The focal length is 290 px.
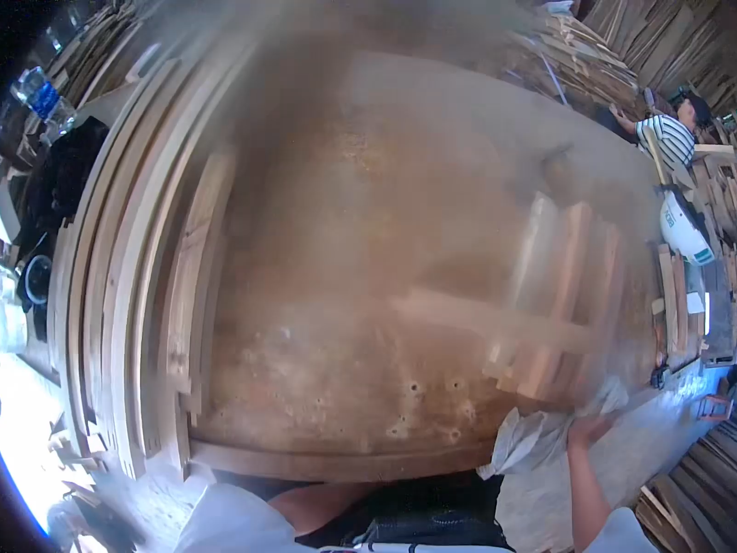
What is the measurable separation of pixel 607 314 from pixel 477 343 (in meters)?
0.263

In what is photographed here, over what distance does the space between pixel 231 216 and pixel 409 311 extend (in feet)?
0.942

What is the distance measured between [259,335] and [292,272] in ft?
0.320

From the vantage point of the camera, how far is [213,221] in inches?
12.34

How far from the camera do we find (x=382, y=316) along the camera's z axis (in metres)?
0.384

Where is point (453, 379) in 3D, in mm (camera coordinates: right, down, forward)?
(121, 151, 380)

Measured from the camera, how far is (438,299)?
386 millimetres

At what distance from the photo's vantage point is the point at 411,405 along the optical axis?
0.368m

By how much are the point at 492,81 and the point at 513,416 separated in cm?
64.3

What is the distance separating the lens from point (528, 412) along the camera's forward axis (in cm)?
37.9

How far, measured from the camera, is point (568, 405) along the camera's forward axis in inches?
14.14

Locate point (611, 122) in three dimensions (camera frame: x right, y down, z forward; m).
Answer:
(1.448, -0.979, 1.067)

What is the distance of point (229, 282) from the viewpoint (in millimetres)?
366

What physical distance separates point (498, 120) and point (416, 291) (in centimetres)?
36.4

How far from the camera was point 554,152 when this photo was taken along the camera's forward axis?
441mm

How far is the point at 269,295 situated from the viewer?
1.218ft

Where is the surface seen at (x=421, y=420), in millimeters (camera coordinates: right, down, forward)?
(71, 205, 364)
